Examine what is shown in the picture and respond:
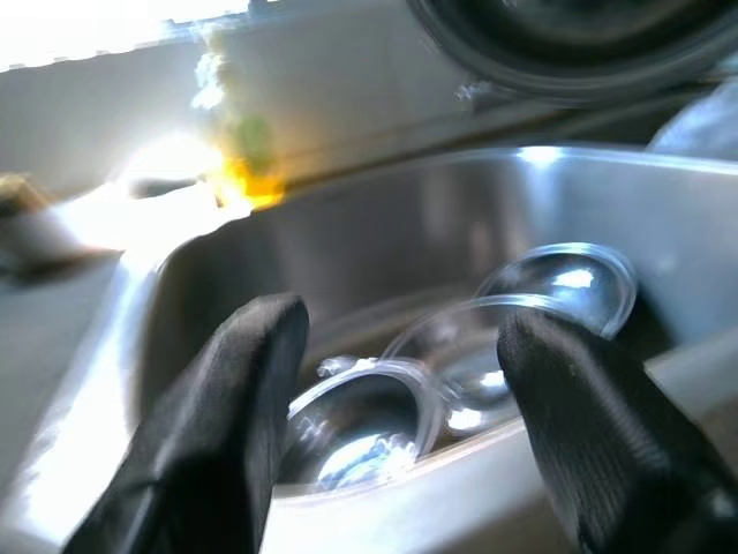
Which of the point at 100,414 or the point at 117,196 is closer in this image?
the point at 100,414

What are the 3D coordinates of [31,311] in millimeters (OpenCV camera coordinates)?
(-260, 29, 356)

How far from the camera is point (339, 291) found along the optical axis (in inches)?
23.08

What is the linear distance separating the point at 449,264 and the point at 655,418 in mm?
546

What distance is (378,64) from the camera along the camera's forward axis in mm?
604

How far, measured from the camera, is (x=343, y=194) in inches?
22.79

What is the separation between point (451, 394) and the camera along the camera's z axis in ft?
1.405

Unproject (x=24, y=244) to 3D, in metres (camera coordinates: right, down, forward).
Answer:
(-0.325, -0.027, 0.438)

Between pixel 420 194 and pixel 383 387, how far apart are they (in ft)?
0.972

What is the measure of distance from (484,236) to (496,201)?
1.76 inches

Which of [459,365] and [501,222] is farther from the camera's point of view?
[501,222]

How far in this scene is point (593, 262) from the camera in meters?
0.497

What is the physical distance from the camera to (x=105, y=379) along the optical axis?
0.761ft

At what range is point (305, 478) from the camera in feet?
1.097

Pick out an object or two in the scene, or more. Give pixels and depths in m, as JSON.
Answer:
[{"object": "bowls", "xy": [381, 404], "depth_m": 0.368}]

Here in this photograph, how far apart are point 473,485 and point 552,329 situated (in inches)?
2.62

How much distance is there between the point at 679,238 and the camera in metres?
0.411

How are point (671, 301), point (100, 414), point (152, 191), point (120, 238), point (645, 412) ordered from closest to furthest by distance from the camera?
point (645, 412), point (100, 414), point (671, 301), point (120, 238), point (152, 191)
